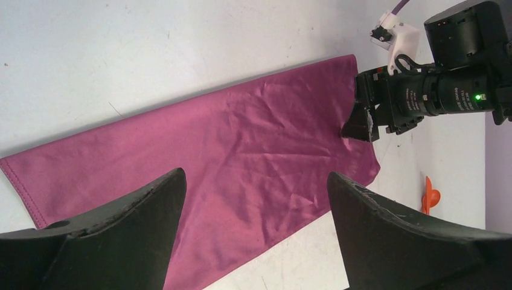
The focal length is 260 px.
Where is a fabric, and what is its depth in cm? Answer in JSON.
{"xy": [253, 142], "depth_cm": 37.4}
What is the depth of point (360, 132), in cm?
40.4
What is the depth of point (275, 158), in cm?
39.1
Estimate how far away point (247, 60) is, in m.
0.369
